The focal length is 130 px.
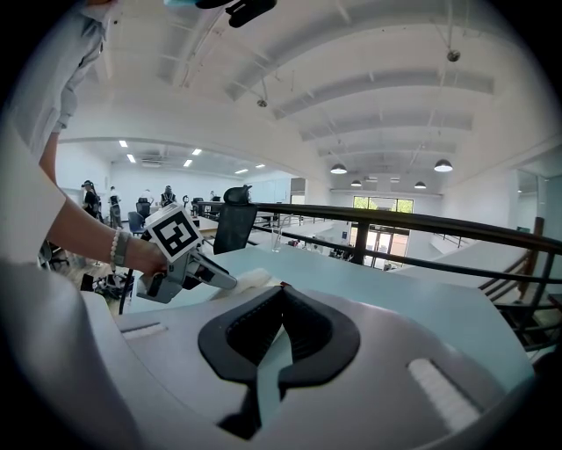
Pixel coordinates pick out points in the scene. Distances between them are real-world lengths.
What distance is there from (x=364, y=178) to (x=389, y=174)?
46.28 inches

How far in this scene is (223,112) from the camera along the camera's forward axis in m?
2.552

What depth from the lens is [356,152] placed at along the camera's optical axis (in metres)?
4.642

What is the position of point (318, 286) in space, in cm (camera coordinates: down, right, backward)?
(22.1, 11.9, -41.5)

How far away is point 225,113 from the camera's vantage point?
8.499ft

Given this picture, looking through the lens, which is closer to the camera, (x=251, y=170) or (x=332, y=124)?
(x=332, y=124)

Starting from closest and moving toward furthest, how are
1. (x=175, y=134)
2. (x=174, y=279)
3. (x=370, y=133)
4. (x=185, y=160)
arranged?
(x=174, y=279) < (x=175, y=134) < (x=370, y=133) < (x=185, y=160)

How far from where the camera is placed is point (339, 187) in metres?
6.520

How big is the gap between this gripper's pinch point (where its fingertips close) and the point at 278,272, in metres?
0.426

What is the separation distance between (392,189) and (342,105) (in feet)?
14.478

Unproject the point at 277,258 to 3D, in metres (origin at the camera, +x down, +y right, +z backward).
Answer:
(0.186, -0.026, -0.639)

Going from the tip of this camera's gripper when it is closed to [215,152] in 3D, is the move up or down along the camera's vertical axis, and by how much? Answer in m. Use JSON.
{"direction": "up", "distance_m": 1.711}

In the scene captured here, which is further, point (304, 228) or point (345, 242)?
point (345, 242)

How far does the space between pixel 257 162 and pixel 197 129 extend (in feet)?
6.382

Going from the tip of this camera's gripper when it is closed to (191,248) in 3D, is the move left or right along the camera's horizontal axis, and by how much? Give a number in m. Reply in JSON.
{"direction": "left", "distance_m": 0.146}

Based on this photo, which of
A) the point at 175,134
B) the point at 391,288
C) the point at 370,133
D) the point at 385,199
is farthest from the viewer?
the point at 385,199

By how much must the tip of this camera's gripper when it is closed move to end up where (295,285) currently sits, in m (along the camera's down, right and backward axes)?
(0.164, 0.049, -0.315)

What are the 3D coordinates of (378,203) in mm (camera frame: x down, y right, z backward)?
(-855, 4610, -5526)

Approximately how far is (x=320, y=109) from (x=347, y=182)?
406.3cm

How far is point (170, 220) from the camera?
0.536 feet

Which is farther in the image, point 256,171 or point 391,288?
point 256,171

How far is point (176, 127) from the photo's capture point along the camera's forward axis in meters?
1.952

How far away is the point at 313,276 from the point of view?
480mm

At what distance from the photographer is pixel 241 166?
5290mm

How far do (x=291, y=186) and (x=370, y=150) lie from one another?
3.627 metres

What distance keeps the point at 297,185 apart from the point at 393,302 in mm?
5812

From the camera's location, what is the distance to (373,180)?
5.472m
